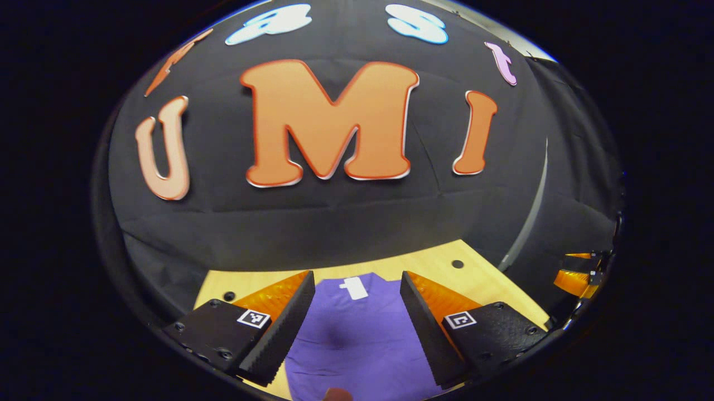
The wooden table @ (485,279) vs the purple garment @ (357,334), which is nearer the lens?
The purple garment.
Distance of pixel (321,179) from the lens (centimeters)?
42.0 centimeters.
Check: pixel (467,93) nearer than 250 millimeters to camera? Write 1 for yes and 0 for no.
0
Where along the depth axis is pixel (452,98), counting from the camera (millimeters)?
346 millimeters.
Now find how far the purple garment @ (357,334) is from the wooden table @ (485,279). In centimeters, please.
54.6 centimeters.
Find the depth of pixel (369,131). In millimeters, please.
370 millimeters.
